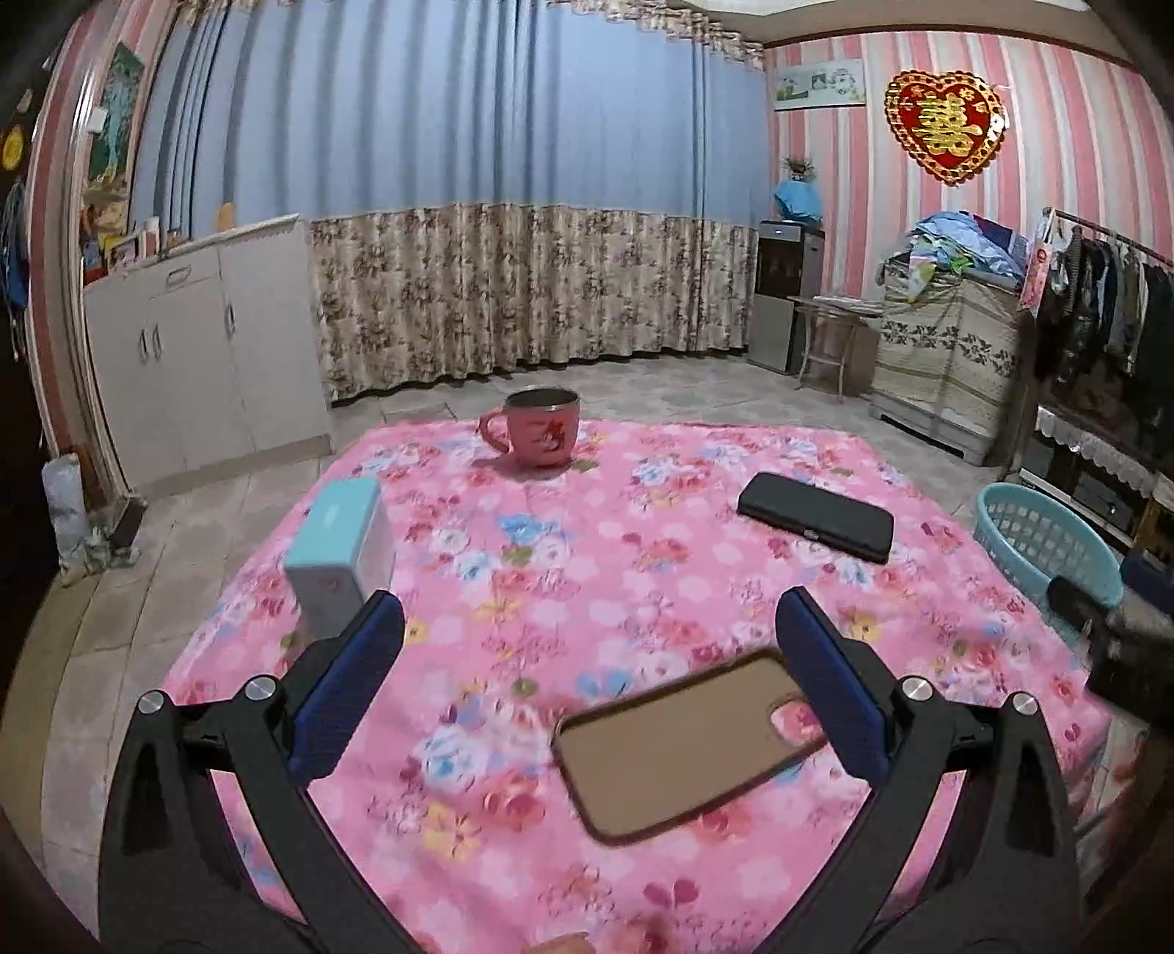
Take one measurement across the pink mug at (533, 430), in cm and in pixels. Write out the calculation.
Real size ≈ 10.9 cm
Edge pixels: (476, 430), (578, 430)
Size in pixels = 578 - 476 = 102 px
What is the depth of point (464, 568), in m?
0.33
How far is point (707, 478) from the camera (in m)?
0.46
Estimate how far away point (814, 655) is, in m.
0.08
